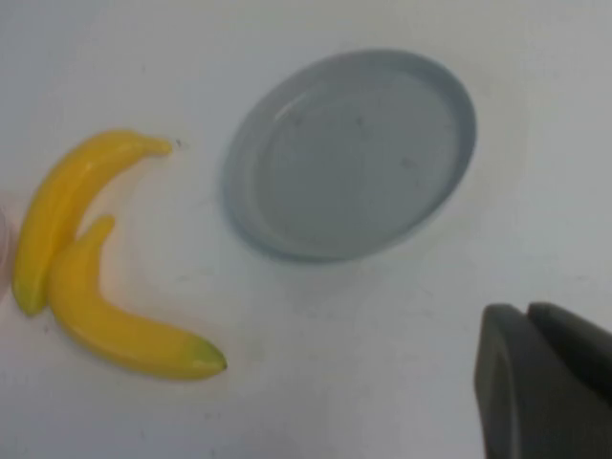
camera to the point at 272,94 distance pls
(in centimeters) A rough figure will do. Depth: 49 cm.
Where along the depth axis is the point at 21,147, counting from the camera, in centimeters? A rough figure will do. The point at 21,147 sits about 60 cm away.
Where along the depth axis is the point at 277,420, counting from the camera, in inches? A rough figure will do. Somewhere near 14 in.
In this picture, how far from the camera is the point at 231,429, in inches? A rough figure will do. Close to 15 in.
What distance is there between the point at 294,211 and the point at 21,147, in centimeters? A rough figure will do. Straight line: 34 cm.
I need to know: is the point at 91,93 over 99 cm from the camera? no
